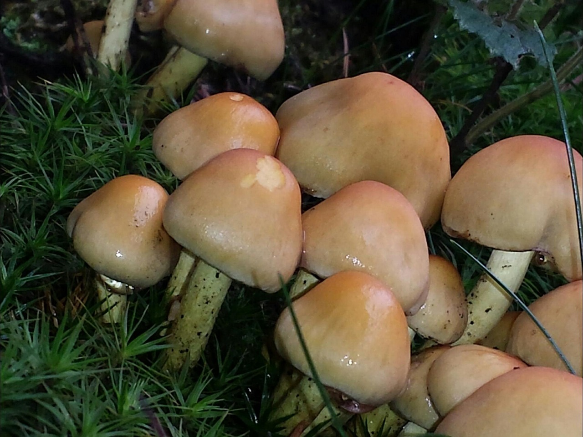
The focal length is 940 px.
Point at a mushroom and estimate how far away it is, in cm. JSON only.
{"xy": [231, 237], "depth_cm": 26.5}
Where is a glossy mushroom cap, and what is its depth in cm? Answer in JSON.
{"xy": [366, 140], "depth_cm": 30.1}
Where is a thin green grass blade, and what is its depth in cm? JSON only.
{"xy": [520, 305], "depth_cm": 28.3}
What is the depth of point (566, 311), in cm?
28.4
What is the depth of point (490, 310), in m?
0.319
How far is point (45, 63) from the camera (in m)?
0.391
